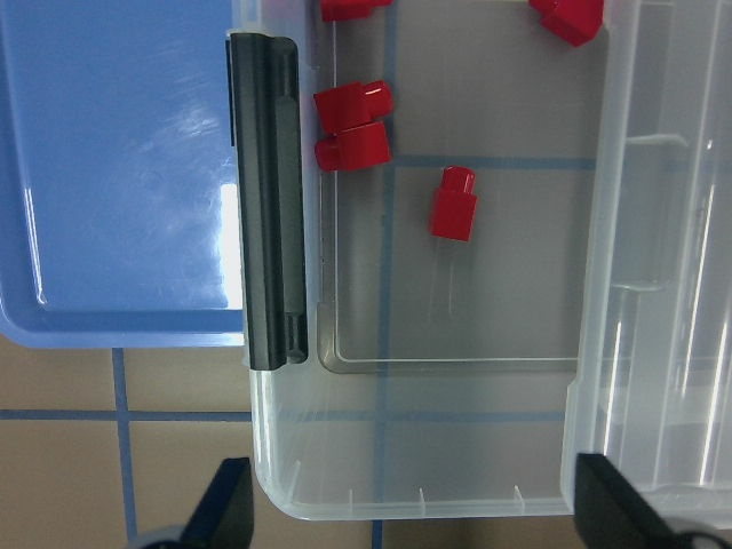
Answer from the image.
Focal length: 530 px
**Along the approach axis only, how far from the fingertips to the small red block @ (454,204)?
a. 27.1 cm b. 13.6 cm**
a. 27.1 cm

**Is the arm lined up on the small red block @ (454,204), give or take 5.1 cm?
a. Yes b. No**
b. No

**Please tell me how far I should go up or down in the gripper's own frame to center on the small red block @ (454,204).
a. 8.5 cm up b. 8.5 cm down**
a. 8.5 cm up

